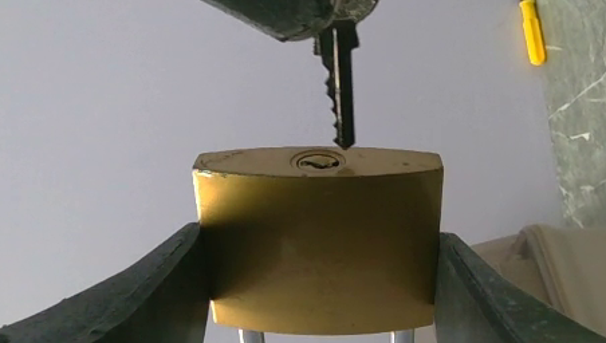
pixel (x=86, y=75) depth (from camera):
69.0 cm
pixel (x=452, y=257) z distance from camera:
11.8 cm
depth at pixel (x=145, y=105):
68.9 cm
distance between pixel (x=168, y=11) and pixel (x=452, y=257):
64.1 cm
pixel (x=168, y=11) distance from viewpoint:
69.5 cm
